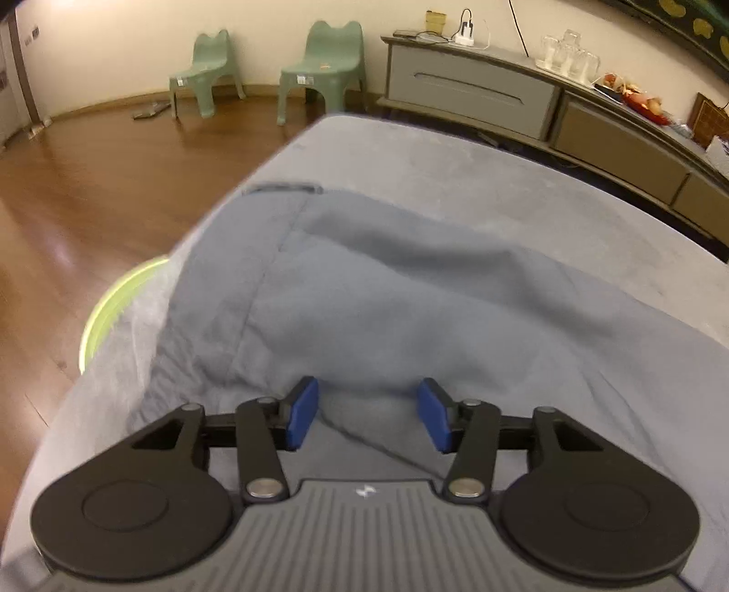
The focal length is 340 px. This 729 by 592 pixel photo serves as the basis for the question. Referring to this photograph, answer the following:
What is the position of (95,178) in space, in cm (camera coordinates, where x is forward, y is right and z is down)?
(124.8, -142.4, -69.2)

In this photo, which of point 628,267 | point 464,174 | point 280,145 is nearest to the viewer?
point 628,267

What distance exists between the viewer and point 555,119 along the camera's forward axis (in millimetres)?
962

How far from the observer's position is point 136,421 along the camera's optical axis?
0.489 feet

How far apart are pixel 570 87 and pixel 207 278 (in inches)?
50.05

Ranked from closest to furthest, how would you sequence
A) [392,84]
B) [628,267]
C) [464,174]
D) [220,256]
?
[220,256], [628,267], [464,174], [392,84]

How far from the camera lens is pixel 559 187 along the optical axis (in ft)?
1.01

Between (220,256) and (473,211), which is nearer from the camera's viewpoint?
(220,256)

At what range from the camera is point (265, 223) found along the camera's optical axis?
0.19 metres

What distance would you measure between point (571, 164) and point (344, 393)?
52.61 inches

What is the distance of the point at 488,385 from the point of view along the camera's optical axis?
0.500 feet

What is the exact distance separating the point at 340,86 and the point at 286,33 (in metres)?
0.61

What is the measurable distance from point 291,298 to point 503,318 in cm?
11.0

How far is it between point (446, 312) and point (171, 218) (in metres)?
1.17

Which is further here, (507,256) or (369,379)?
(507,256)

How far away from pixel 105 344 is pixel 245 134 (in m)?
1.52

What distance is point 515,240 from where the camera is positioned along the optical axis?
9.66 inches

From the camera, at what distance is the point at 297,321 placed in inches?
6.38

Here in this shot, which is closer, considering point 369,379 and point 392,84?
point 369,379

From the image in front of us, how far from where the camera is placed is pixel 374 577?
41 millimetres

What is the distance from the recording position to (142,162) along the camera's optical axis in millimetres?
1285

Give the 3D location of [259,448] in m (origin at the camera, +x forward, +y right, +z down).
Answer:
(0.073, -0.026, 0.033)

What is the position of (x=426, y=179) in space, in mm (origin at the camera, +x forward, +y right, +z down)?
(291, 54, -120)
